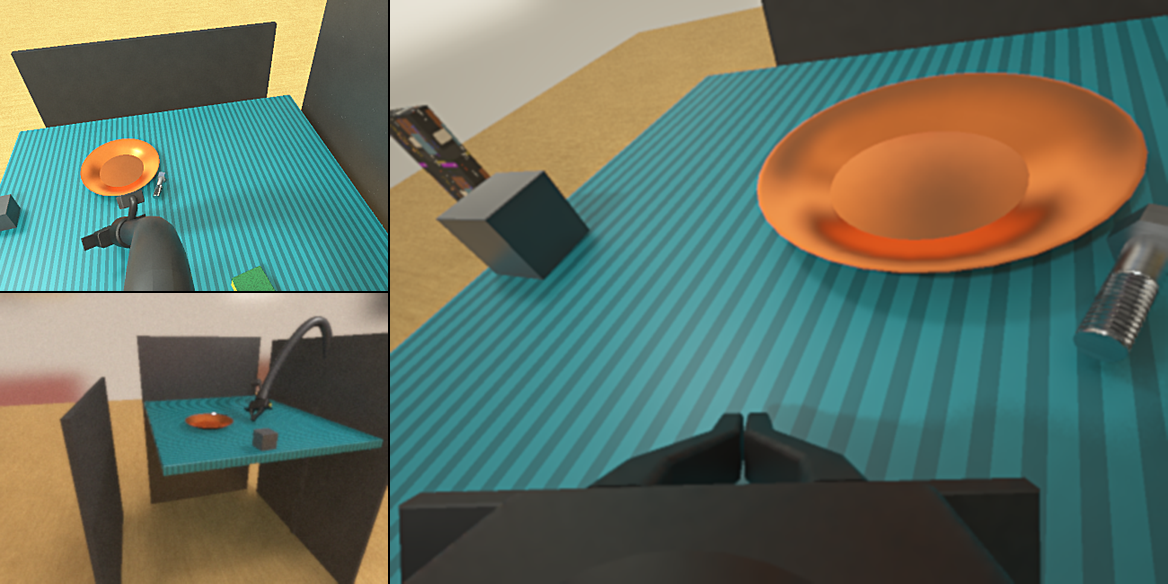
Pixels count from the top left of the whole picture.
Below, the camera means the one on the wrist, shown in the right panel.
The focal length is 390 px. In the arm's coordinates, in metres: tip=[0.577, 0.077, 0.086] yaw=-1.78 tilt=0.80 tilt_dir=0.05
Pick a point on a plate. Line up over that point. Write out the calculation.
Plate: pixel (951, 173)
Going straight down, the gripper lands at: (757, 452)
Error right in the image ≈ 0.119 m
Error up in the image ≈ 0.150 m
Image right, in the arm's axes = (cos(yaw), sin(yaw)) = (cos(-1.78), sin(-1.78)) = (-0.208, -0.978)
Image up, in the arm's axes = (-sin(yaw), cos(yaw)) = (0.978, -0.208)
Move = error right × image right + error up × image up = 0.119 × (-0.208, -0.978) + 0.150 × (0.978, -0.208) = (0.122, -0.148) m
Target = tip + move = (0.577, 0.077) + (0.122, -0.148) = (0.699, -0.071) m
Length of the move = √(0.122² + (-0.148)²) = 0.192 m
Lined up to begin with (within 0.02 m)? 0.192 ≥ 0.02, so no
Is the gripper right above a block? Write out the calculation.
Block: pixel (516, 224)
Going straight down, the gripper lands at: (757, 452)
Error right in the image ≈ -0.155 m
Error up in the image ≈ 0.151 m
Image right, in the arm's axes = (cos(yaw), sin(yaw)) = (cos(-1.78), sin(-1.78)) = (-0.208, -0.978)
Image up, in the arm's axes = (-sin(yaw), cos(yaw)) = (0.978, -0.208)
Move = error right × image right + error up × image up = -0.155 × (-0.208, -0.978) + 0.151 × (0.978, -0.208) = (0.180, 0.120) m
Target = tip + move = (0.577, 0.077) + (0.180, 0.120) = (0.757, 0.197) m
Length of the move = √(0.180² + 0.120²) = 0.216 m
Lined up (within 0.02 m)? 0.216 ≥ 0.02, so no
